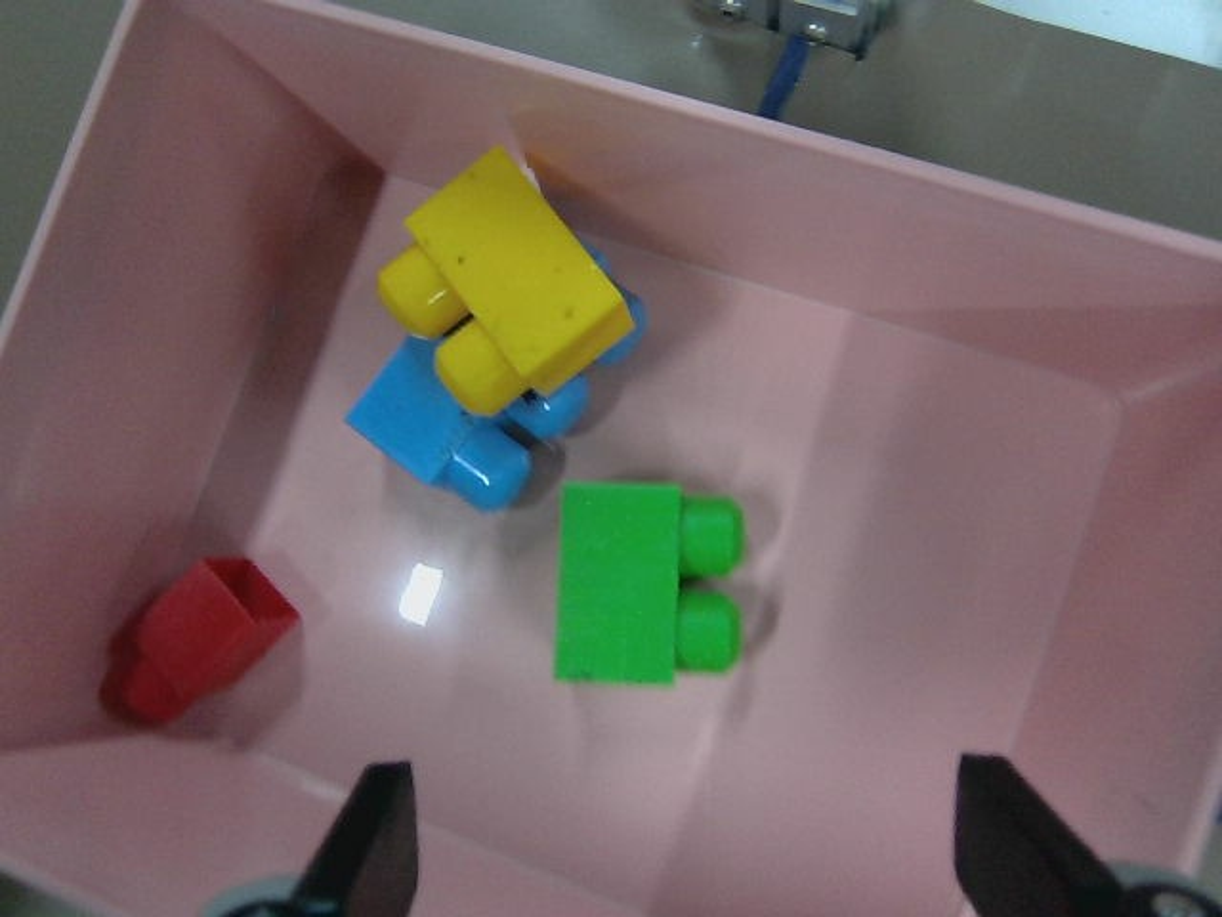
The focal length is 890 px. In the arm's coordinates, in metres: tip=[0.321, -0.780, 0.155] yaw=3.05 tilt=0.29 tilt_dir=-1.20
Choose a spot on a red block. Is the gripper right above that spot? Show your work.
Red block: at (222, 616)
Spot straight below the gripper: (708, 689)
Gap right in the picture ≈ -0.160 m
Gap up in the picture ≈ 0.027 m
Picture right, in the arm's axes = (cos(yaw), sin(yaw)) = (cos(3.05), sin(3.05)) = (-0.996, 0.091)
Picture up, in the arm's axes = (-sin(yaw), cos(yaw)) = (-0.091, -0.996)
Move = gap right × picture right + gap up × picture up = -0.160 × (-0.996, 0.091) + 0.027 × (-0.091, -0.996) = (0.157, -0.041) m
Target = tip + move = (0.321, -0.780) + (0.157, -0.041) = (0.478, -0.821) m
Distance to move = √(0.157² + (-0.041)²) = 0.162 m
Lined up (within 0.02 m)? 0.162 ≥ 0.02, so no
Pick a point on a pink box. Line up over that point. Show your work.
Pink box: at (948, 377)
Spot straight below the gripper: (708, 689)
Gap right in the picture ≈ 0.084 m
Gap up in the picture ≈ 0.103 m
Picture right, in the arm's axes = (cos(yaw), sin(yaw)) = (cos(3.05), sin(3.05)) = (-0.996, 0.091)
Picture up, in the arm's axes = (-sin(yaw), cos(yaw)) = (-0.091, -0.996)
Move = gap right × picture right + gap up × picture up = 0.084 × (-0.996, 0.091) + 0.103 × (-0.091, -0.996) = (-0.093, -0.095) m
Target = tip + move = (0.321, -0.780) + (-0.093, -0.095) = (0.228, -0.875) m
Distance to move = √((-0.093)² + (-0.095)²) = 0.133 m
Lined up to begin with (within 0.02 m)? 0.133 ≥ 0.02, so no
